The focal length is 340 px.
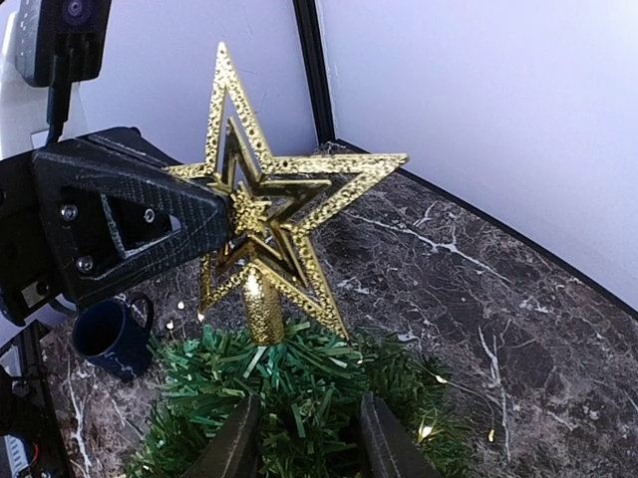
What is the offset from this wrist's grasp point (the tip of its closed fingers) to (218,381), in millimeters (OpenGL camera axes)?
(-31, 4, -12)

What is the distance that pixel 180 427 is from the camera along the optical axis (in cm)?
10.1

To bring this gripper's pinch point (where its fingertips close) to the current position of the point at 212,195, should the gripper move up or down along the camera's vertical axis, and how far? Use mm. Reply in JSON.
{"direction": "up", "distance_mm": 65}

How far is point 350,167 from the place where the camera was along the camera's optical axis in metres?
0.08

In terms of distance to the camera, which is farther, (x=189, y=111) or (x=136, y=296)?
(x=189, y=111)

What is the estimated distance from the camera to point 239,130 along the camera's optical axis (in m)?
0.09

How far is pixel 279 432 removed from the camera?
0.302 feet

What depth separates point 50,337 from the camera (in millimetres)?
461

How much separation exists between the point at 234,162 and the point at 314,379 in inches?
2.78

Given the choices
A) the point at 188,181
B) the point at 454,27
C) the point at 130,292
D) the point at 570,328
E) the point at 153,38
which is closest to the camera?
the point at 188,181

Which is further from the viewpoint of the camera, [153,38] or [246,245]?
[153,38]

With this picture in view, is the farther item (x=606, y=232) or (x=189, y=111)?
(x=189, y=111)

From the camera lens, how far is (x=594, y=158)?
0.32m

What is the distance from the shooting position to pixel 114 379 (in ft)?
1.31

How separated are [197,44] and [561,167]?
1.877 ft

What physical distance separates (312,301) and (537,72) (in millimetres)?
423

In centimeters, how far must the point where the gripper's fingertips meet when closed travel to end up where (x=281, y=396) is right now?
1.0

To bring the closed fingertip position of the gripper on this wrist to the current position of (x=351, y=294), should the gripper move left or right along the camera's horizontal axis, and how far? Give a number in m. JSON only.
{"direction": "right", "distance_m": 0.055}

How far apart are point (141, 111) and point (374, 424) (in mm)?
543

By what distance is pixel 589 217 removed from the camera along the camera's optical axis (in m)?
0.36

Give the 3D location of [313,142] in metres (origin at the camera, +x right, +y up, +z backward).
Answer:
(0.009, 0.218, -0.750)

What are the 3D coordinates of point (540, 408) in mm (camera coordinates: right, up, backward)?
(263, -192, -294)

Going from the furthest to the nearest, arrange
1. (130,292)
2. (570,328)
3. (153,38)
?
(130,292) → (153,38) → (570,328)

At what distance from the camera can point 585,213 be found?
0.37 meters

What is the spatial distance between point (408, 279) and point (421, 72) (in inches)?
12.48

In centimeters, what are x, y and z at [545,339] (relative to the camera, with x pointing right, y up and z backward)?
(29.8, -12.5, -34.8)

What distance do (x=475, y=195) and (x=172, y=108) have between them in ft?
1.70
